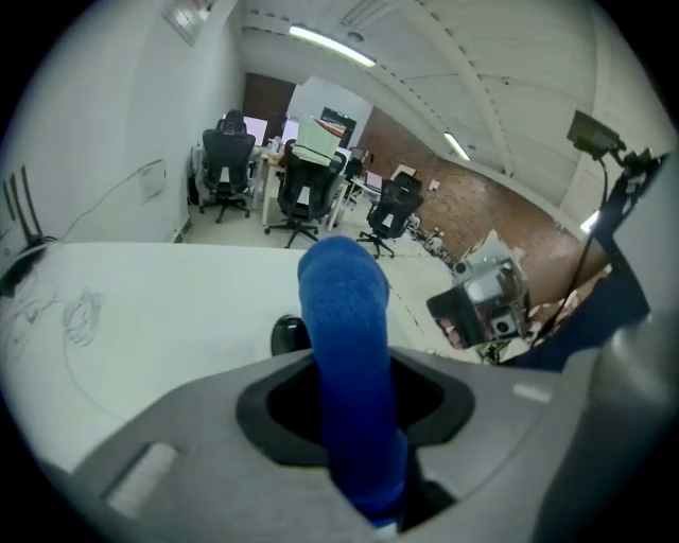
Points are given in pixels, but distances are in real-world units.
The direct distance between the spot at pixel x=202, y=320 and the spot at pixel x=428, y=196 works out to 5.7 m.
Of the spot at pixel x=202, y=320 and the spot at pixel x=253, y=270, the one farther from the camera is the spot at pixel x=253, y=270.
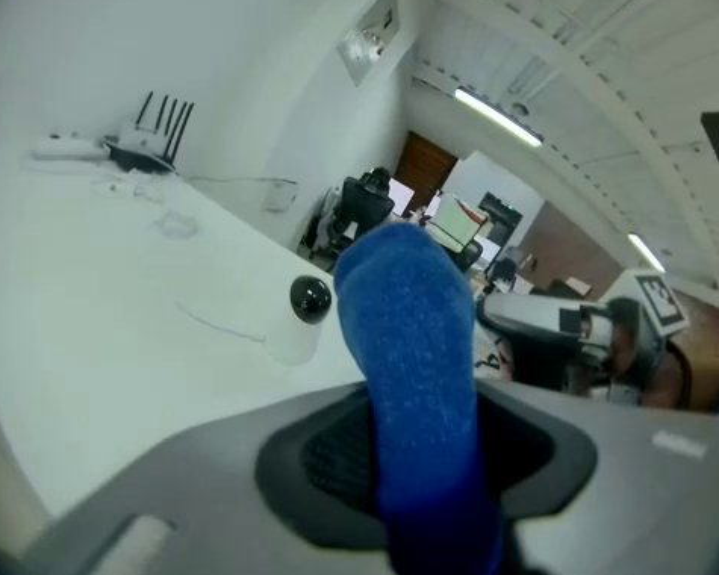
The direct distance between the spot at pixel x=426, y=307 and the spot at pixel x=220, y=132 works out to 1.3 m.
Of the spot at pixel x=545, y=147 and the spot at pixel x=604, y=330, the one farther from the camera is the spot at pixel x=545, y=147.
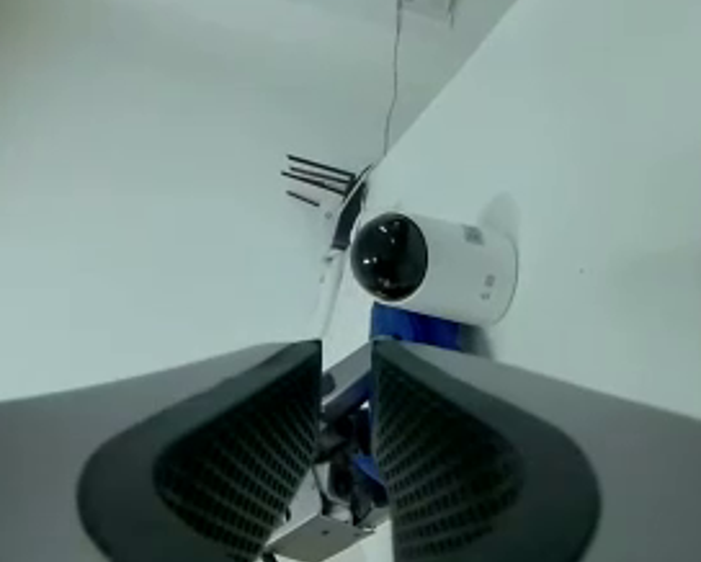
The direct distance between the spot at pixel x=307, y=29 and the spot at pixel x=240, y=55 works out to 0.3 m.
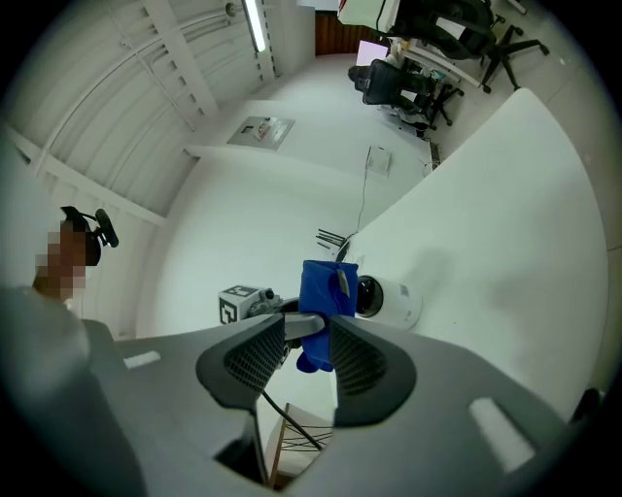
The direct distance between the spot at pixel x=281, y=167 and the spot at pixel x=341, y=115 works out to 0.9 m.
